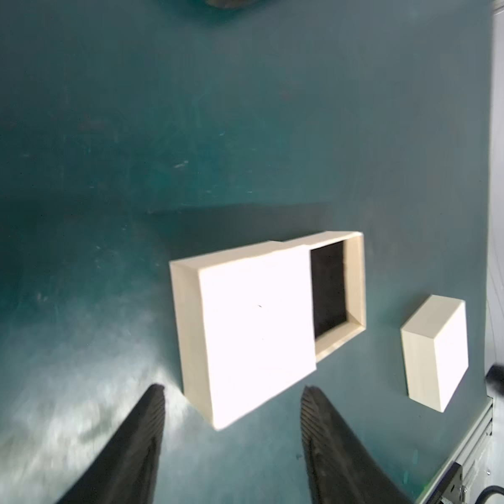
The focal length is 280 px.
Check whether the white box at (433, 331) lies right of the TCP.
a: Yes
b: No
a
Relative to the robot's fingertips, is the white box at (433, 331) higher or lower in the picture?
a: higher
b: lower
a
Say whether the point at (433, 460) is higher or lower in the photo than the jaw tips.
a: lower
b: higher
a
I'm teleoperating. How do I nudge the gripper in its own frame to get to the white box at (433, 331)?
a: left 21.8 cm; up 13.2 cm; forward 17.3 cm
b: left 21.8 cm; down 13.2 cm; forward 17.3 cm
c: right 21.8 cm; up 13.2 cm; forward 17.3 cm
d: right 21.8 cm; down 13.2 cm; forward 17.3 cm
d
